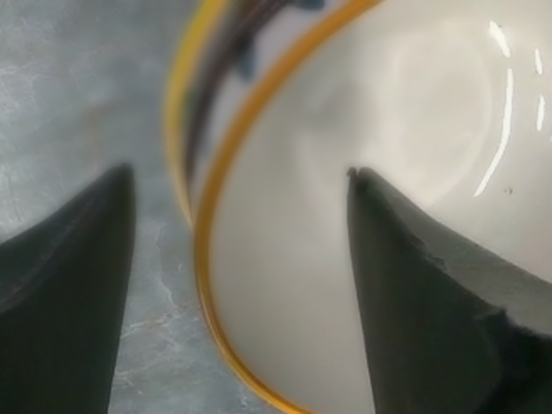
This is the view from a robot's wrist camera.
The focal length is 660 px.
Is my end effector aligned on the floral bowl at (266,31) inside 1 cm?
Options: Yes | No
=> No
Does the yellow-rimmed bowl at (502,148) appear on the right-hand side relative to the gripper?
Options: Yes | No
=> Yes
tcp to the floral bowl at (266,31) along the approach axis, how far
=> 1.7 cm.
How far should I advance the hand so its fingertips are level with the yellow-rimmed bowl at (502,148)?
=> 2.4 cm.
